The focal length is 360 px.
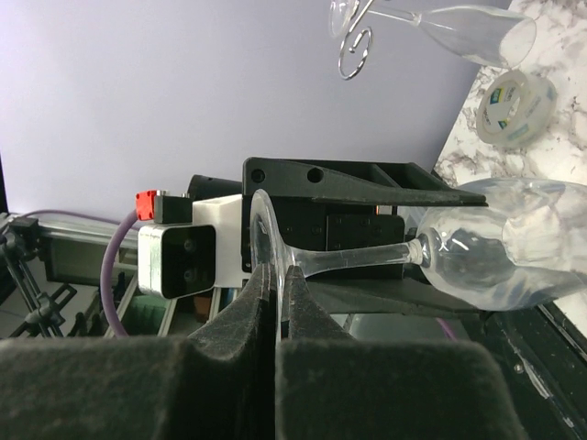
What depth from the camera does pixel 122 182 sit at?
2.664 feet

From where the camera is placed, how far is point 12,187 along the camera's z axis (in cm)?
80.4

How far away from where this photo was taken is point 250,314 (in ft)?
0.289

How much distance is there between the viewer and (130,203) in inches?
33.10

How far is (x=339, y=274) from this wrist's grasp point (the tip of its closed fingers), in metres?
0.054

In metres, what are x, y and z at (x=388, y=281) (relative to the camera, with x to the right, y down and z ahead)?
(0.048, 0.031, 0.189)

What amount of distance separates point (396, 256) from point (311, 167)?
0.211 ft

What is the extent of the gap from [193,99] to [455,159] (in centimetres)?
54.1

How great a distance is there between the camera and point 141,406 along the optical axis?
34 mm

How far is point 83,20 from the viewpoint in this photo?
0.642 meters

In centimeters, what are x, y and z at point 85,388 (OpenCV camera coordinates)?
(-1.8, 1.4, 3.0)

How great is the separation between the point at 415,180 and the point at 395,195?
4.7 centimetres

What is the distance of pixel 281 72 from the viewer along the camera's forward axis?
0.708 meters

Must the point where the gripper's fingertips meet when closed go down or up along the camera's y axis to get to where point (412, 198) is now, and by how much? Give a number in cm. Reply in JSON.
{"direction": "up", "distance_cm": 3.0}

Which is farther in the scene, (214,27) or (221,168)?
(221,168)

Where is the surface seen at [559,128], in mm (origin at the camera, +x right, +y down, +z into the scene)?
(358, -128, 482)

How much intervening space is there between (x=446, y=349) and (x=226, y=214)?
202mm

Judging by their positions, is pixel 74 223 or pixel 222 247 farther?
pixel 74 223

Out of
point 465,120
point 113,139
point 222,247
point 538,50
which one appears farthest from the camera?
point 113,139

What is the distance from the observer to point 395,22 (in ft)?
2.202

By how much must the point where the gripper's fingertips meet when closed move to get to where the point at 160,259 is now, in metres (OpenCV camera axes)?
(-0.068, 0.001, 0.046)

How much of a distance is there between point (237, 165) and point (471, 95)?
50.1cm

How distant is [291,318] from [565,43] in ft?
2.031

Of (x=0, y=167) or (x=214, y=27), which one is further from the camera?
(x=0, y=167)

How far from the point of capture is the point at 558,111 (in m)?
0.490

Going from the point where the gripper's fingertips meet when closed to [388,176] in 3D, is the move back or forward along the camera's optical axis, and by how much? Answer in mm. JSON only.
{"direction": "forward", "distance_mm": 49}

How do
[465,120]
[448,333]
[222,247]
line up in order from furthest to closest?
1. [465,120]
2. [448,333]
3. [222,247]
